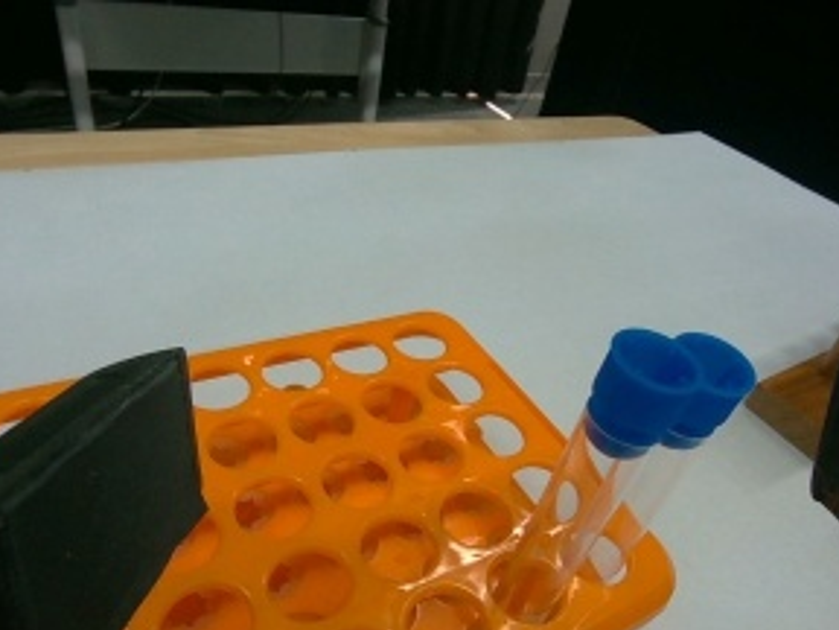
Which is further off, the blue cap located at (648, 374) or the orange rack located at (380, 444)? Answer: the orange rack
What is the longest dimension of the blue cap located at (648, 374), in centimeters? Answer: 2.3cm
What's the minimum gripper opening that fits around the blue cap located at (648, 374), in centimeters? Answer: 1.5cm
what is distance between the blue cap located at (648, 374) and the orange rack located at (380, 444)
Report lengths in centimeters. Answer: 8.9cm
